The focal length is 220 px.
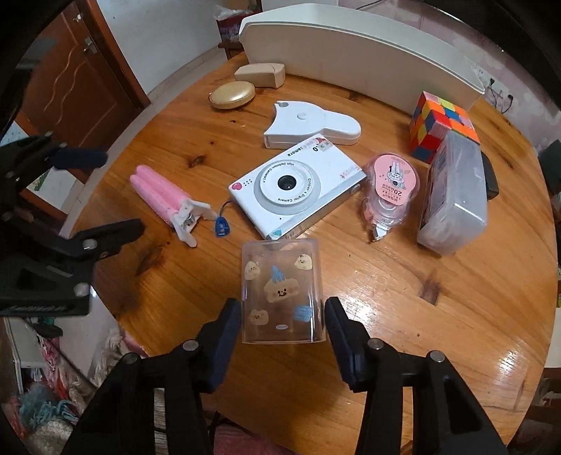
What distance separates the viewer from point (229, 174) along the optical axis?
0.174m

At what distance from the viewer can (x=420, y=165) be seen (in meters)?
0.168

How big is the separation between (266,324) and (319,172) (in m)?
0.107

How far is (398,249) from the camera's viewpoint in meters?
0.146

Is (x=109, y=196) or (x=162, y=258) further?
(x=109, y=196)

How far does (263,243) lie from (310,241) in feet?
0.090

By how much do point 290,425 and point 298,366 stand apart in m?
0.048

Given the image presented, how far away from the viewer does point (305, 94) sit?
20.6 centimetres

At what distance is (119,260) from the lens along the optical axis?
15.7cm

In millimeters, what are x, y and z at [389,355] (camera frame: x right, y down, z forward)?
(39, 41, 66)

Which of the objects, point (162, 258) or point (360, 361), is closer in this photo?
point (360, 361)

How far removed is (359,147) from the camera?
0.176m

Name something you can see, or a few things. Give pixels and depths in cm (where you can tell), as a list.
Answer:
- gold compact [234,96]: 19.1 cm
- round wooden table [403,315]: 13.1 cm
- white flat case [308,126]: 16.3 cm
- wrapped clear box [452,195]
- colour cube [441,126]: 12.3 cm
- clear plastic cup [281,290]

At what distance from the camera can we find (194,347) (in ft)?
0.235

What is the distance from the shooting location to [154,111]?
4.109ft

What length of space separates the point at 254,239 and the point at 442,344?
0.548 feet

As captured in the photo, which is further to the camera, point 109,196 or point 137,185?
point 109,196

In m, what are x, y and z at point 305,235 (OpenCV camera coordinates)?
(0.015, -0.008, 0.153)
